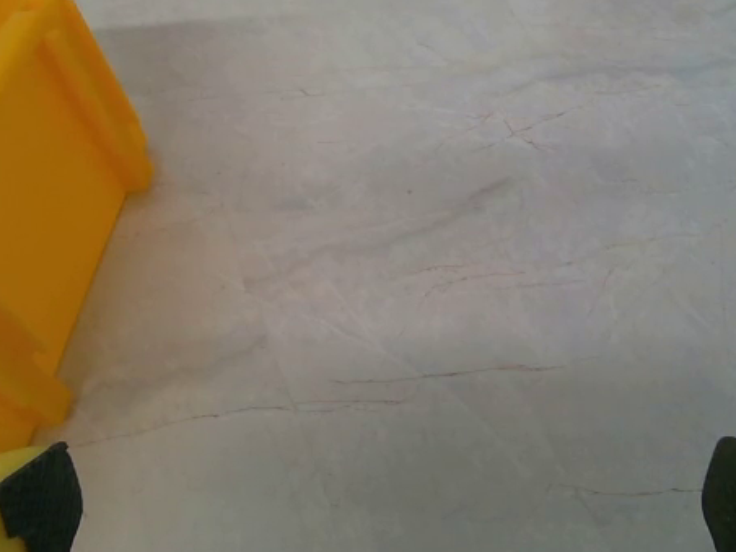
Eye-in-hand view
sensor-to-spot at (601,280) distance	19 centimetres.
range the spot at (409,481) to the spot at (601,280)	8 centimetres.
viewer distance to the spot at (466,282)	20 centimetres.
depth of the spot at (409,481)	17 centimetres.
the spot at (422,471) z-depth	17 centimetres.
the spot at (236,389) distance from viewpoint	19 centimetres.
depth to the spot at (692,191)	20 centimetres.
